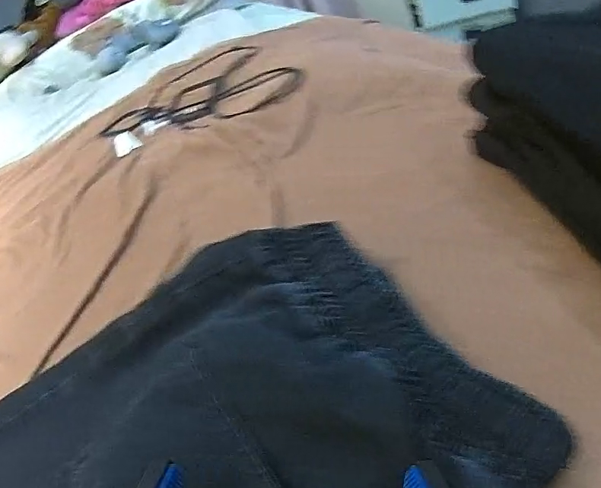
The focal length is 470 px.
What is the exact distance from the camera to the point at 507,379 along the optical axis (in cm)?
22.4

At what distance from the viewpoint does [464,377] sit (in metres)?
0.225

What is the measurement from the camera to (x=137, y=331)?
1.014 ft

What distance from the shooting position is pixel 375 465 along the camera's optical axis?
0.198 m

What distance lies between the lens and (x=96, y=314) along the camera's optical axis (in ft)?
1.200

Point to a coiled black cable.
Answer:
(214, 98)

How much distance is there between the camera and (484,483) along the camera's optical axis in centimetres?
17.9

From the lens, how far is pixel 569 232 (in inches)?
11.08

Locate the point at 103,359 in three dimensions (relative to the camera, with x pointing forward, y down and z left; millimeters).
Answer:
(302, 73, 133)

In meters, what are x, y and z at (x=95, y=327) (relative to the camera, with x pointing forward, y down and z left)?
(0.355, 0.060, 0.161)

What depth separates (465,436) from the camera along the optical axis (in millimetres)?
202

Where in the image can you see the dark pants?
(268, 413)
